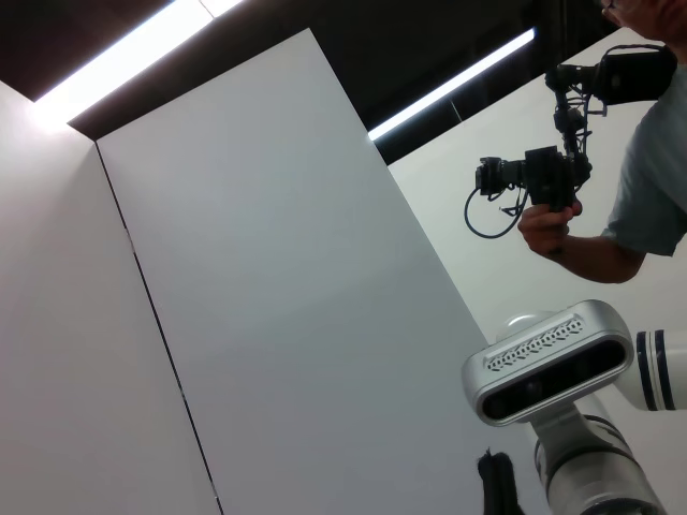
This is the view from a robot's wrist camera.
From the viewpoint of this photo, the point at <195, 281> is 98.0 centimeters away.
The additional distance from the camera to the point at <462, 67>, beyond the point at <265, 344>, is 344.4 centimeters.
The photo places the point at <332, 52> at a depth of 387.9 centimeters.
